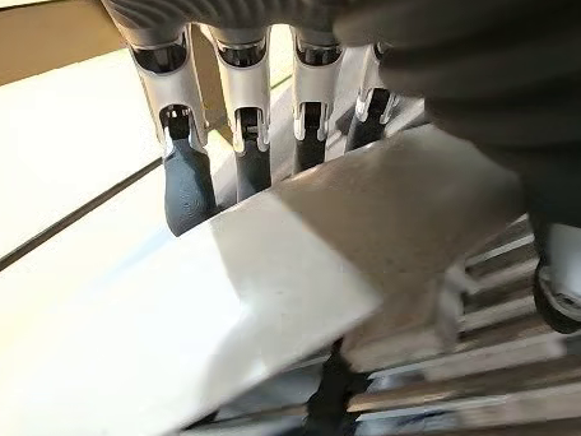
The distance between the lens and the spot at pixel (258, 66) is 5.3 in.
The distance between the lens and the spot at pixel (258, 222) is 4.1 in.
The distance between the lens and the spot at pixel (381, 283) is 3.3 in.
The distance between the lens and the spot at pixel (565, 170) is 2.5 in.
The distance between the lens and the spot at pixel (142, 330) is 3.8 in.
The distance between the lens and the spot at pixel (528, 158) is 2.6 in.
